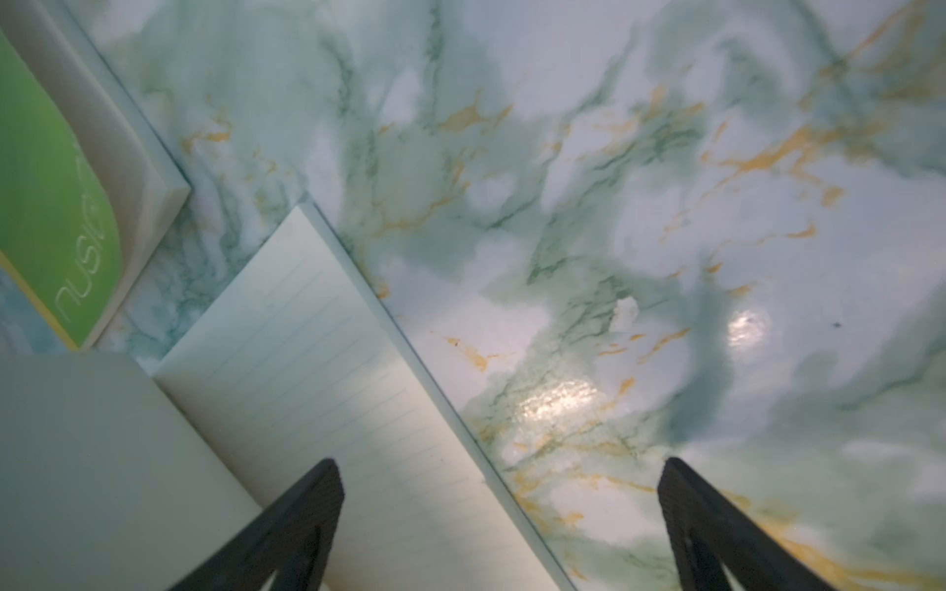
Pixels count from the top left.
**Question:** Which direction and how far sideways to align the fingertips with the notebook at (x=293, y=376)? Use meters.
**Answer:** Maybe 0.08 meters to the left.

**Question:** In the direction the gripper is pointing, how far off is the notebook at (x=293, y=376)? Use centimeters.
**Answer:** The notebook at (x=293, y=376) is 5 centimeters ahead.

